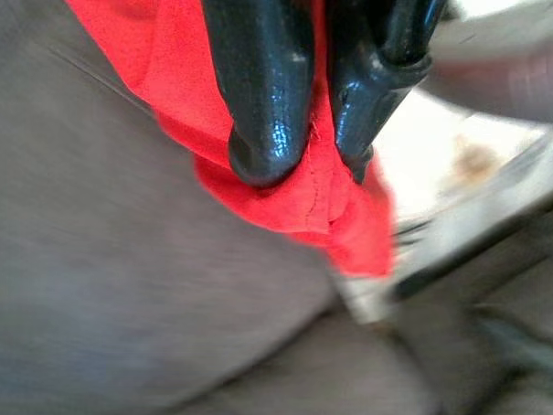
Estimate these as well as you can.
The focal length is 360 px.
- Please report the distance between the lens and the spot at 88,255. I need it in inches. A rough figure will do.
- 14 in
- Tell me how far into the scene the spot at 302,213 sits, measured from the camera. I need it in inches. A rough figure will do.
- 3 in
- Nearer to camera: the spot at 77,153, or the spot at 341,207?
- The spot at 341,207
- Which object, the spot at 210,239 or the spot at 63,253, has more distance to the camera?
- The spot at 210,239
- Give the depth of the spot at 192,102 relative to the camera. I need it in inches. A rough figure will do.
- 4 in
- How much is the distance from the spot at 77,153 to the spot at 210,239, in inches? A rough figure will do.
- 6 in
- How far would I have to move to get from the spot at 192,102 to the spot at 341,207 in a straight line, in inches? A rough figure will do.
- 2 in
